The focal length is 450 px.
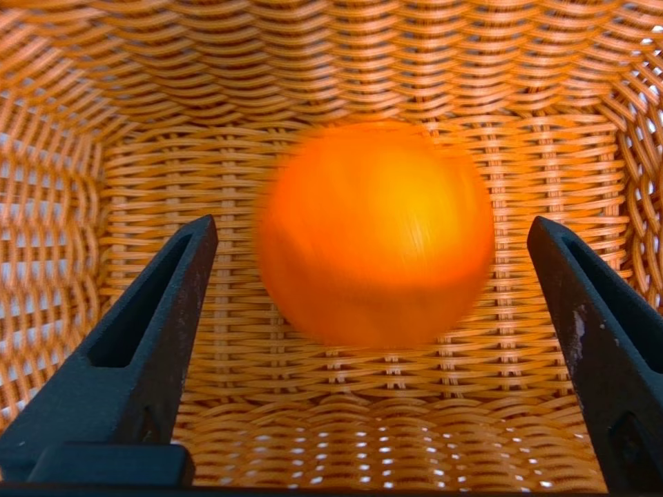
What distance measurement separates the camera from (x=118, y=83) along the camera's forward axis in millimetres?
173

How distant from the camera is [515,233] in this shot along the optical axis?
0.19 meters

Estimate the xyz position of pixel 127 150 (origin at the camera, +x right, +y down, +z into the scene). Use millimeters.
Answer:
(-90, -44, 198)

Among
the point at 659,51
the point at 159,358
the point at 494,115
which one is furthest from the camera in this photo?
the point at 494,115

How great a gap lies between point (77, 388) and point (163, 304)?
23 millimetres

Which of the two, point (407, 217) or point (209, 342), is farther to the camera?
point (209, 342)

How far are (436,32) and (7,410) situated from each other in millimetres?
198

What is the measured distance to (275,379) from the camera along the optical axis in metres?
0.19

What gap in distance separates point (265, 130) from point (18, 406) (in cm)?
14.3

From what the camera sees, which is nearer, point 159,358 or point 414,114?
point 159,358

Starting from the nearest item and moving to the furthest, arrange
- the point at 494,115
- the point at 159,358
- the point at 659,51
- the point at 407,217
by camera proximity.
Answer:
the point at 159,358, the point at 407,217, the point at 659,51, the point at 494,115

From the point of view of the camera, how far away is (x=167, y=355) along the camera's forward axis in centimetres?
8.6

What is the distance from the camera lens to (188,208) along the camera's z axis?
0.20 metres

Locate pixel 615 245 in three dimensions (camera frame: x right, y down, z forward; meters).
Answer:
(0.116, -0.001, 0.182)

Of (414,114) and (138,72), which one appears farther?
(414,114)

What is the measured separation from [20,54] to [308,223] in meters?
0.11

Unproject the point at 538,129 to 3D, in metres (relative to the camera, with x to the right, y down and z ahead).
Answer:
(0.087, -0.050, 0.189)

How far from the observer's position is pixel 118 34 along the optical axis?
5.98 inches

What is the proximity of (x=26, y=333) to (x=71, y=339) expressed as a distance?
2.0 centimetres

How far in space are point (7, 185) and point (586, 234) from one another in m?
0.22

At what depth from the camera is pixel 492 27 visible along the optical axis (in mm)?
150

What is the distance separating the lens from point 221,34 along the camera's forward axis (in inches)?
5.99

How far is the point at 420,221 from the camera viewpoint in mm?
136
